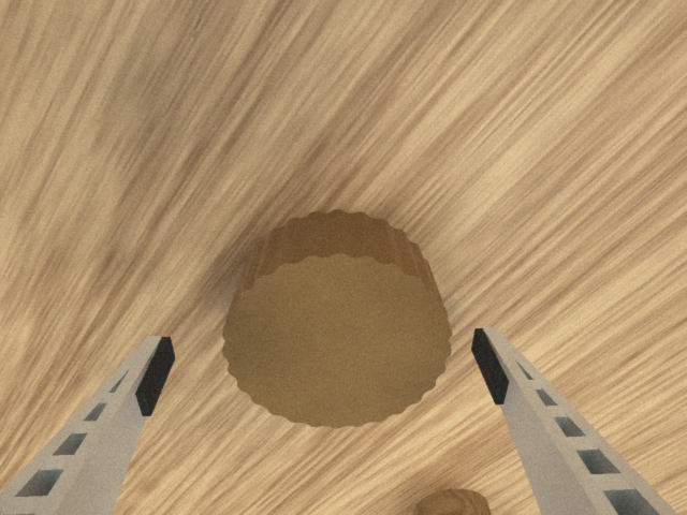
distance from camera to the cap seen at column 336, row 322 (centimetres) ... 11.3
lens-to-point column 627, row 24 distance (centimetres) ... 10.2
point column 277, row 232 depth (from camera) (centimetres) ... 12.4
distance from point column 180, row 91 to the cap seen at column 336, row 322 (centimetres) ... 6.8
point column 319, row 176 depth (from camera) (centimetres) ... 11.9
